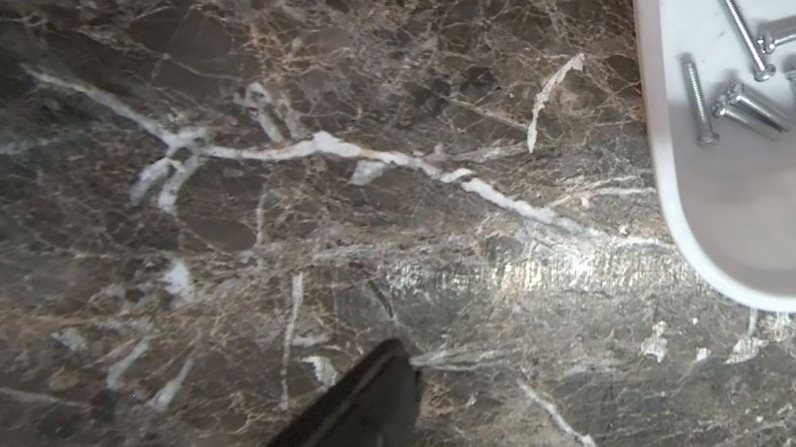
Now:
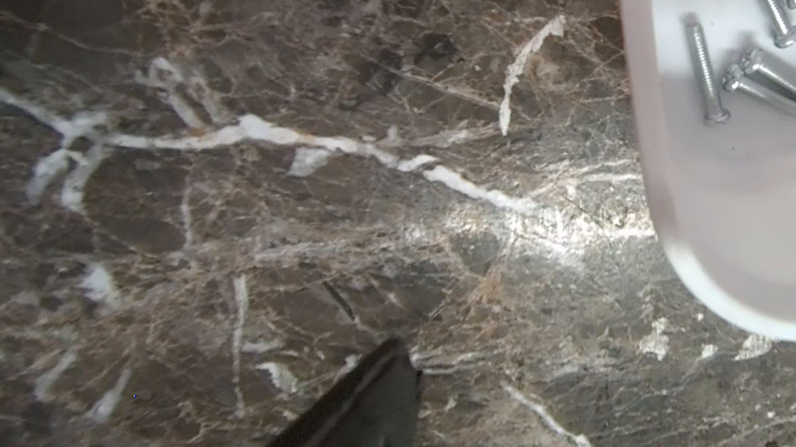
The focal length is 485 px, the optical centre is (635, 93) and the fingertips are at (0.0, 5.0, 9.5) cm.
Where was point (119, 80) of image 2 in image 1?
[220, 100]
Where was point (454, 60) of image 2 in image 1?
[493, 89]
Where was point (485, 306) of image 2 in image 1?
[507, 306]
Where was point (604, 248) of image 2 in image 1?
[611, 254]
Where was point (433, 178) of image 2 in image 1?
[469, 189]
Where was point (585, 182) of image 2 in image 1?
[597, 194]
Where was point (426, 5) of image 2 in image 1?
[473, 43]
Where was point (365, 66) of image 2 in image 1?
[420, 92]
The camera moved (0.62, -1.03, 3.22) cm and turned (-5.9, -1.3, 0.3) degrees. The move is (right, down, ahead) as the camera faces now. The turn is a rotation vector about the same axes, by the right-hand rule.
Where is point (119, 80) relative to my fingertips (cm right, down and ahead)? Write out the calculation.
In image 1: (220, 100)
Lens distortion: small
With the camera's turn undone = (220, 100) rotated by (5.9, 1.3, -0.3) degrees = (237, 52)
Parallax in x = 237 − 119 = 118 px
Pixels from centre = 237 − 635 = -398 px
Depth = (focal length × move right − pixels from centre × move ahead) / parallax = (485 × 0.62 − (-398) × 3.22) / 118 = (300.7 − (-1281.56)) / 118 = 1582.26 / 118 = 13.4 cm
Right of the camera = (x − centre x) × depth / focal length = (119 − 635) × 13.4 / 485 = -14.3 cm
Down from the camera = (y − centre y) × depth / focal length = (80 − 93) × 13.4 / 485 = -0.4 cm
Offset = (right, down, depth) − fingertips = (-14.3, -0.4, 13.4) − (0.0, 5.0, 9.5) = (-14.3, -5.4, 3.9) cm
Between the fingers? no
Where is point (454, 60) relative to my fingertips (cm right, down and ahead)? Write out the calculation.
In image 1: (493, 89)
Lens distortion: small
With the camera's turn undone = (493, 89) rotated by (5.9, 1.3, -0.3) degrees = (504, 40)
Parallax in x = 504 − 454 = 50 px
Pixels from centre = 504 − 635 = -131 px
Depth = (focal length × move right − pixels from centre × move ahead) / parallax = (485 × 0.62 − (-131) × 3.22) / 50 = (300.7 − (-421.82)) / 50 = 722.52 / 50 = 14.5 cm
Right of the camera = (x − centre x) × depth / focal length = (454 − 635) × 14.5 / 485 = -5.4 cm
Down from the camera = (y − centre y) × depth / focal length = (60 − 93) × 14.5 / 485 = -1.0 cm
Offset = (right, down, depth) − fingertips = (-5.4, -1.0, 14.5) − (0.0, 5.0, 9.5) = (-5.4, -6.0, 5.0) cm
Between the fingers? no
